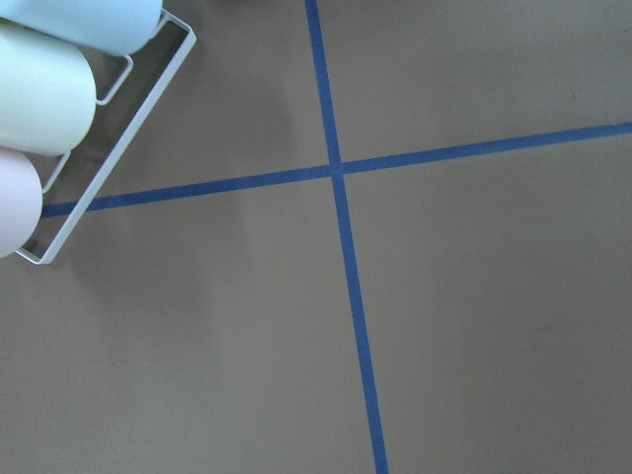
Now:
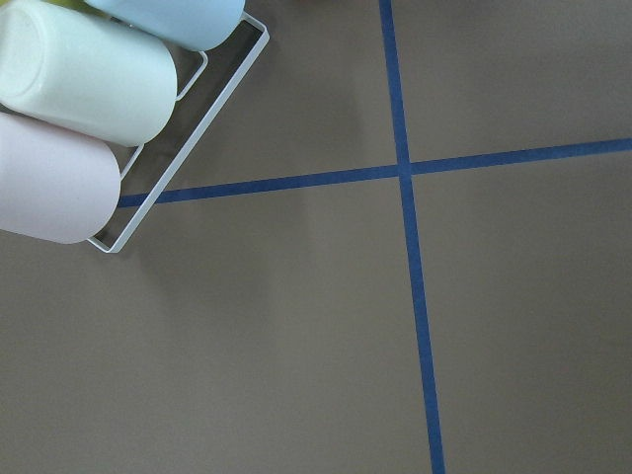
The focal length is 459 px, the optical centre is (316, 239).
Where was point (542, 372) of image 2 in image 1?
[473, 359]
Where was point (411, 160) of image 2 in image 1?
[342, 160]
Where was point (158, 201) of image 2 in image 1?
[89, 209]
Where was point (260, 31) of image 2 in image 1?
[185, 31]
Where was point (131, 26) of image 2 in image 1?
[43, 33]
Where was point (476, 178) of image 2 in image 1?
[405, 175]
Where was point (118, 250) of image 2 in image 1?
[49, 261]
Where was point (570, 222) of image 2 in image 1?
[494, 215]
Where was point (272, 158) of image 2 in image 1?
[204, 161]
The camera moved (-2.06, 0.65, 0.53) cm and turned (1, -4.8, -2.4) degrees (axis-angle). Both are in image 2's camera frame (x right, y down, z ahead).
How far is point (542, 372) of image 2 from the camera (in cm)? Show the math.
Same point in image 1: (473, 359)
Lens distortion: small
Corrected for the turn = (473, 359) rotated by (-1, 4.8, 2.4) degrees = (513, 379)
Shift in x = 513 - 542 = -29 px
Pixels from centre = 513 - 316 = 197 px
Depth = (focal length · move right - pixels from centre · move ahead) / shift = (459 · (-2.06) - 197 · 0.53) / (-29) = (-945.54 - 104.41) / (-29) = -1049.95 / (-29) = 36.2 cm
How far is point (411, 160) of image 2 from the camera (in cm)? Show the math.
Same point in image 1: (342, 160)
Lens distortion: small
Corrected for the turn = (342, 160) rotated by (-1, 4.8, 2.4) degrees = (384, 170)
Shift in x = 384 - 411 = -27 px
Pixels from centre = 384 - 316 = 68 px
Depth = (focal length · move right - pixels from centre · move ahead) / shift = (459 · (-2.06) - 68 · 0.53) / (-27) = (-945.54 - 36.04) / (-27) = -981.58 / (-27) = 36.4 cm
